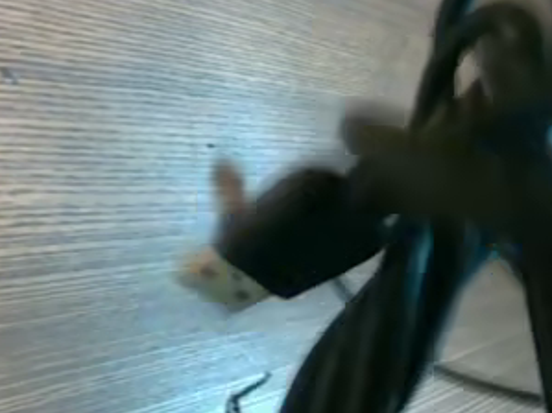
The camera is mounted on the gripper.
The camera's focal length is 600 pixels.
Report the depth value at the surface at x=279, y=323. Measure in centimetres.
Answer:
~30.5cm.
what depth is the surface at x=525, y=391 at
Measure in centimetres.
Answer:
~54.9cm.
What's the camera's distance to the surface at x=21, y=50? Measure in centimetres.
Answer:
~20.3cm.
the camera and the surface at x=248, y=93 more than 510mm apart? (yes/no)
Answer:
No.
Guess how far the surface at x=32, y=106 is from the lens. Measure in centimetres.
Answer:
~20.8cm.
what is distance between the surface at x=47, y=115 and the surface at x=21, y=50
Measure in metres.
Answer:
~0.022m.
